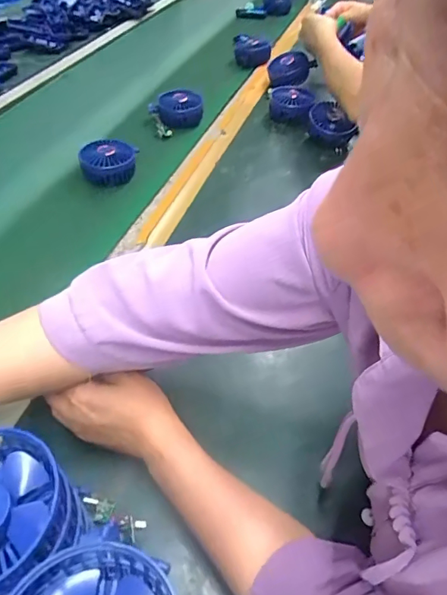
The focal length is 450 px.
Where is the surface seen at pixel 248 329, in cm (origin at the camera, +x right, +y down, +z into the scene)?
(1.9, 2.5, 34.8)

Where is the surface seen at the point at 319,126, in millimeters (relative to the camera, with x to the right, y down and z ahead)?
(172, -307, 816)

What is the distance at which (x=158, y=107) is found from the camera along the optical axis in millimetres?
820

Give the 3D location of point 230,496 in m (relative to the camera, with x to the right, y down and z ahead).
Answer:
(0.005, 0.156, 0.354)

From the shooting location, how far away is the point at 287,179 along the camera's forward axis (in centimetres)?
76.0

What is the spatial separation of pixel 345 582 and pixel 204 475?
0.406ft

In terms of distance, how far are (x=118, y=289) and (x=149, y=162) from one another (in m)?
0.503

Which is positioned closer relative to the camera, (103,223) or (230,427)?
(230,427)

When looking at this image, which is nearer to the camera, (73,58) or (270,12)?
(73,58)

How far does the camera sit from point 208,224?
0.672 metres

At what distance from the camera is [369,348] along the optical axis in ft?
1.038

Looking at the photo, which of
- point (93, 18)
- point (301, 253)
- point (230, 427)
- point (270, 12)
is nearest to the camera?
point (301, 253)

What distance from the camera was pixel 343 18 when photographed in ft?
3.071

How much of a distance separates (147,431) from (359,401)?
7.90 inches

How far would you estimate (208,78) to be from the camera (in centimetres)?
106.1

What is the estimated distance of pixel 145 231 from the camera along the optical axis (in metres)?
0.630

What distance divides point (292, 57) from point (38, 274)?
2.220ft

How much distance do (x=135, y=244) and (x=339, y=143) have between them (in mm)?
435

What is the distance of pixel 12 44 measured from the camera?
1.039 metres

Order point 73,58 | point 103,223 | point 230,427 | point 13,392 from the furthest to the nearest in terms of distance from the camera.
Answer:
1. point 73,58
2. point 103,223
3. point 230,427
4. point 13,392

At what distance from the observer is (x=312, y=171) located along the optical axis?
785mm

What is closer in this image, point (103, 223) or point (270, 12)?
point (103, 223)

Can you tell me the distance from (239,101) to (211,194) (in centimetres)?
32.8
